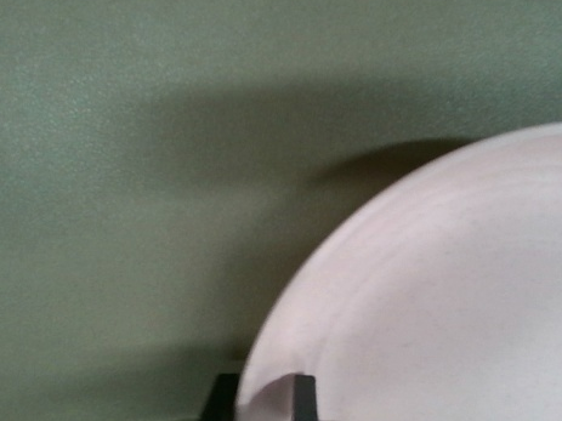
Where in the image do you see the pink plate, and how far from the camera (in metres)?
(486, 336), 0.156 metres

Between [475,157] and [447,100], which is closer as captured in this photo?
[475,157]

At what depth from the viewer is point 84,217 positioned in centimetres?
14.9

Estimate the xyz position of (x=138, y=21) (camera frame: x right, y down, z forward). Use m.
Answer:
(-0.041, -0.055, 0.141)

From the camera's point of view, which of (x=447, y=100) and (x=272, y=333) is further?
(x=447, y=100)

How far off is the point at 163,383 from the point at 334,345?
0.201 feet

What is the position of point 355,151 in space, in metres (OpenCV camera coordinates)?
(0.024, -0.019, 0.152)

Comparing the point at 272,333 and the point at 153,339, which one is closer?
the point at 272,333

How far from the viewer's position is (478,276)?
15.1cm

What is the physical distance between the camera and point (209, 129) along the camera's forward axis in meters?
0.147

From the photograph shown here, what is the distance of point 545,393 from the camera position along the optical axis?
16.2 centimetres

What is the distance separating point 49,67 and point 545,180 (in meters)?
0.151

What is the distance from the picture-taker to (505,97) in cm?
15.2

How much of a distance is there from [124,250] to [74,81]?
53mm

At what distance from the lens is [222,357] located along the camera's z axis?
0.526 ft

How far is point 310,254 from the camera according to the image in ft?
0.513

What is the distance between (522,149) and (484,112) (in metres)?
0.027

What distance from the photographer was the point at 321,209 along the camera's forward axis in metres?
0.154
